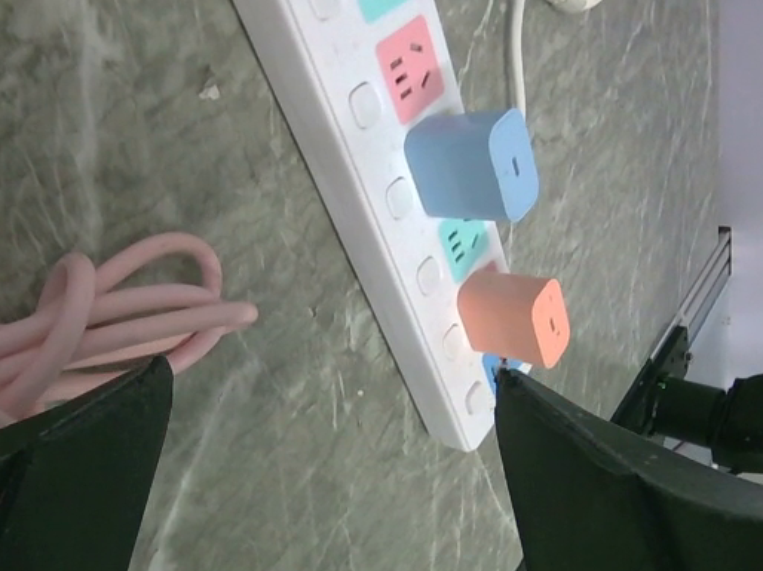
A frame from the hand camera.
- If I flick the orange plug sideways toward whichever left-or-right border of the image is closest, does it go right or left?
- Right.
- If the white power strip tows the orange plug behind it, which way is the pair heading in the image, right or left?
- Left.
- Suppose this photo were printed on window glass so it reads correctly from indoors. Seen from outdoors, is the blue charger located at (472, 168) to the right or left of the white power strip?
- Left.
